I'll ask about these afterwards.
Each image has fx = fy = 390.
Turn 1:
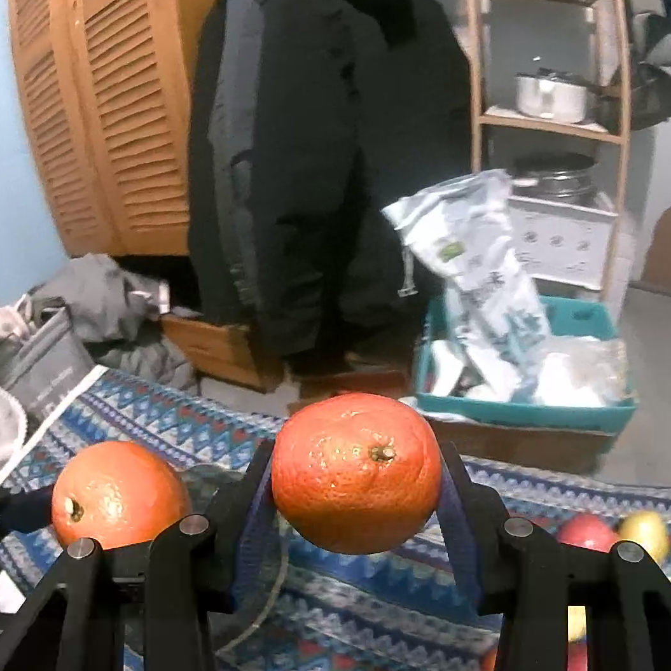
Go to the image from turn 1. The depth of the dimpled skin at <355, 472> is 0.086 meters.
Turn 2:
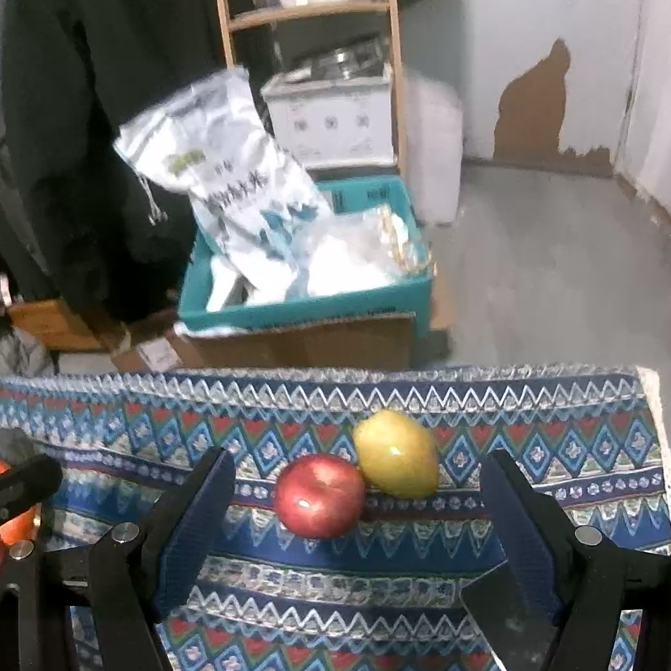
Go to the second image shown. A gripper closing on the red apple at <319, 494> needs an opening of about 0.070 meters.
